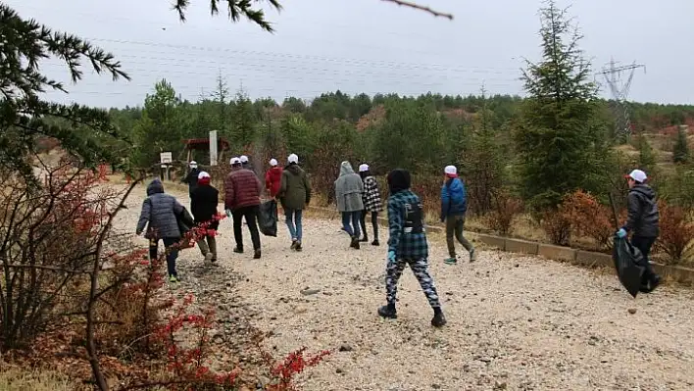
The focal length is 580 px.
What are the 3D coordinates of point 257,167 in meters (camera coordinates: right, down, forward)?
(-3.41, -1.08, 21.95)

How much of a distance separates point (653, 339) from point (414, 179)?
12091 millimetres

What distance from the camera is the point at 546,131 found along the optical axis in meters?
11.1

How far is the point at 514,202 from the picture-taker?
11367 mm

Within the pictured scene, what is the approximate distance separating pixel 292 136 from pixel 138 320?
76.6 ft

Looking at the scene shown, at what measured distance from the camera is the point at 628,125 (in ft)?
162

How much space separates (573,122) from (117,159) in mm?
10291

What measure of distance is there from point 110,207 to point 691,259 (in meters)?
8.00

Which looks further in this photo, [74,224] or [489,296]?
[489,296]

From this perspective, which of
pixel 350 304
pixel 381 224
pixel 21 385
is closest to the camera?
pixel 21 385

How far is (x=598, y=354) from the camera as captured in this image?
530 centimetres

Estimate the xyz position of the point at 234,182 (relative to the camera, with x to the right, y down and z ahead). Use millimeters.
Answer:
(-1850, -210, 9523)

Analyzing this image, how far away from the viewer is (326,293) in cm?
744

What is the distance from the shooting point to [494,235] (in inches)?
423

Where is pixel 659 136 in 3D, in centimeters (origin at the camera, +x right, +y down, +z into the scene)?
(2998, -565, 5547)

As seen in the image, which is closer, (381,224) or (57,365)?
(57,365)

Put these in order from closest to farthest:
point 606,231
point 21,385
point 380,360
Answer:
1. point 21,385
2. point 380,360
3. point 606,231

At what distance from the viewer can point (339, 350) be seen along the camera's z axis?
553 cm

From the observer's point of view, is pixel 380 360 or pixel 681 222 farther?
pixel 681 222

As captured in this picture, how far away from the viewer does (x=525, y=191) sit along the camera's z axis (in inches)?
463

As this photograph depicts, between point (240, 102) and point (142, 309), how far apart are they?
29.6m

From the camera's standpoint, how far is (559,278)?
8.09 metres

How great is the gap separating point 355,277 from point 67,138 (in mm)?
6340
